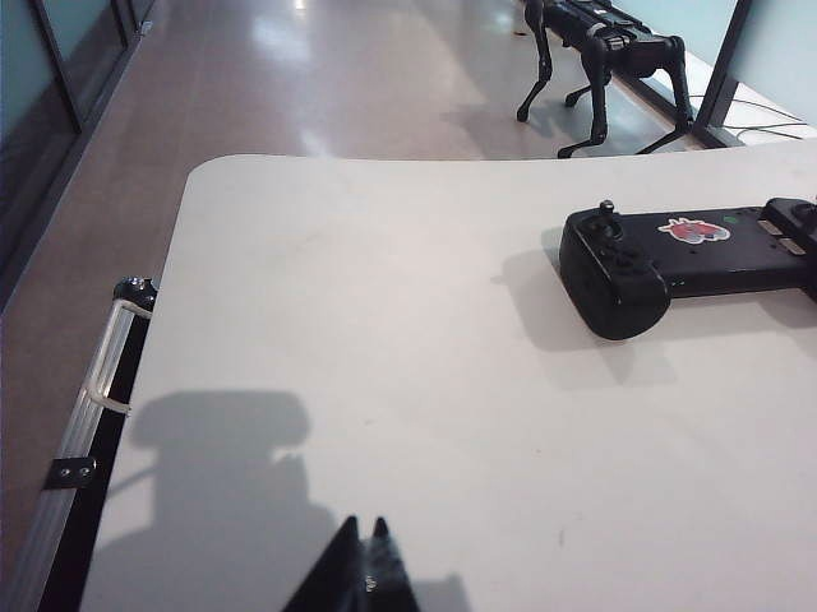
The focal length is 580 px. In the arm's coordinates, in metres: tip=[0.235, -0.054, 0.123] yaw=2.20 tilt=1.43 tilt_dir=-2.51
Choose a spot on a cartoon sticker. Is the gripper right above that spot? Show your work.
Cartoon sticker: pixel (693, 232)
Going straight down, the gripper lands: below the picture
Error right in the picture ≈ 0.206 m
Error up in the picture ≈ 0.322 m
Picture right, in the arm's axes = (cos(yaw), sin(yaw)) = (cos(2.20), sin(2.20)) = (-0.589, 0.808)
Picture up, in the arm's axes = (-sin(yaw), cos(yaw)) = (-0.808, -0.589)
Move = error right * picture right + error up * picture up = 0.206 * (-0.589, 0.808) + 0.322 * (-0.808, -0.589) = (-0.382, -0.023) m
Target = tip + move = (0.235, -0.054) + (-0.382, -0.023) = (-0.147, -0.077) m
Distance to move = sqrt((-0.382)^2 + (-0.023)^2) = 0.383 m
Lined up (within 0.02 m)? 0.383 >= 0.02, so no
